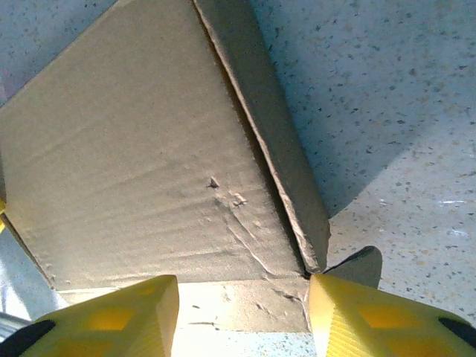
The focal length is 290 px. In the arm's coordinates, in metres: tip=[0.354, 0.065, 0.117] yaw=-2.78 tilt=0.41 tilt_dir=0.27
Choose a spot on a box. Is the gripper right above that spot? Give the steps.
Box: pixel (154, 161)
Going straight down, the gripper lands at: (290, 207)
Error right in the picture ~ -0.078 m
Error up in the picture ~ 0.014 m
Picture right, in the arm's axes = (cos(yaw), sin(yaw)) = (cos(-2.78), sin(-2.78)) = (-0.935, -0.354)
Picture up, in the arm's axes = (-sin(yaw), cos(yaw)) = (0.354, -0.935)
Move = error right * picture right + error up * picture up = -0.078 * (-0.935, -0.354) + 0.014 * (0.354, -0.935) = (0.078, 0.015) m
Target = tip + move = (0.354, 0.065) + (0.078, 0.015) = (0.432, 0.080) m
Length of the move = sqrt(0.078**2 + 0.015**2) = 0.079 m
Lined up (within 0.02 m)? 0.079 >= 0.02, so no
